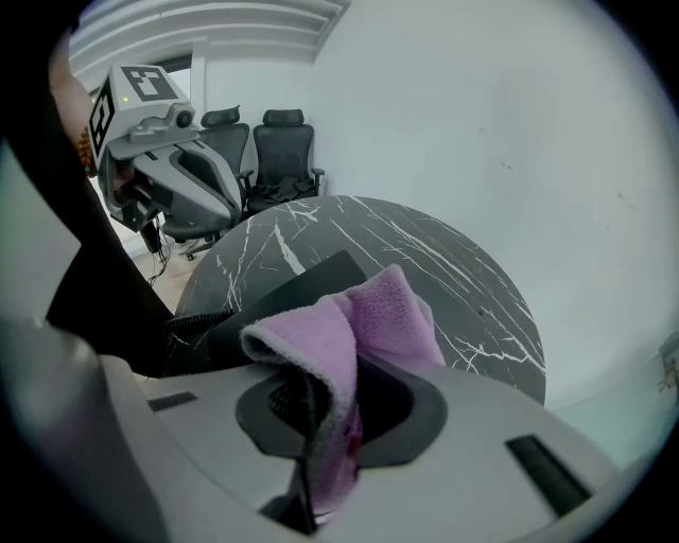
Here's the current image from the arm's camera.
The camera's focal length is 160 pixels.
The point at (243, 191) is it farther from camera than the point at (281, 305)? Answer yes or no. yes
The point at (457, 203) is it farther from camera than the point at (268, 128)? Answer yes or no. no
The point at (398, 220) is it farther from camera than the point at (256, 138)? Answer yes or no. no
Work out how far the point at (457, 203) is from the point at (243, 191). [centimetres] Estimated: 131 cm.
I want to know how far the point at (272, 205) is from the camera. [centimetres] 103 cm or so.
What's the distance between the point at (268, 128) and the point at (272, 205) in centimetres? 73 cm or so.
